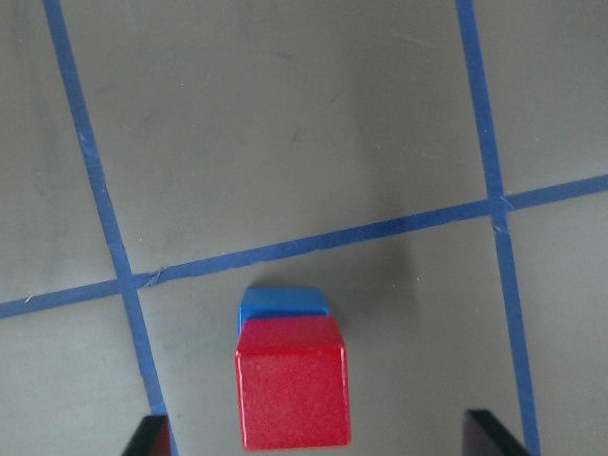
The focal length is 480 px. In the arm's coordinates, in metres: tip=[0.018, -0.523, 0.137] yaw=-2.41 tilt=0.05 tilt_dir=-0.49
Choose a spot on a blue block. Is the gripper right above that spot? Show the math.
Blue block: at (262, 301)
Spot straight below the gripper: (306, 372)
Gap right in the picture ≈ -0.022 m
Gap up in the picture ≈ 0.021 m
Picture right, in the arm's axes = (cos(yaw), sin(yaw)) = (cos(-2.41), sin(-2.41)) = (-0.744, -0.668)
Picture up, in the arm's axes = (-sin(yaw), cos(yaw)) = (0.668, -0.744)
Move = gap right × picture right + gap up × picture up = -0.022 × (-0.744, -0.668) + 0.021 × (0.668, -0.744) = (0.030, -0.001) m
New position = tip + move = (0.018, -0.523) + (0.030, -0.001) = (0.048, -0.524) m
Distance to move = √(0.030² + (-0.001)²) = 0.030 m
Lined up (within 0.02 m)? 0.030 ≥ 0.02, so no
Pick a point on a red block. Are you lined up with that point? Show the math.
Red block: at (292, 383)
Spot straight below the gripper: (306, 372)
Gap right in the picture ≈ -0.006 m
Gap up in the picture ≈ -0.005 m
Picture right, in the arm's axes = (cos(yaw), sin(yaw)) = (cos(-2.41), sin(-2.41)) = (-0.744, -0.668)
Picture up, in the arm's axes = (-sin(yaw), cos(yaw)) = (0.668, -0.744)
Move = gap right × picture right + gap up × picture up = -0.006 × (-0.744, -0.668) + (-0.005) × (0.668, -0.744) = (0.001, 0.008) m
New position = tip + move = (0.018, -0.523) + (0.001, 0.008) = (0.019, -0.515) m
Distance to move = √(0.001² + 0.008²) = 0.008 m
Lined up (within 0.02 m)? 0.008 < 0.02, so yes
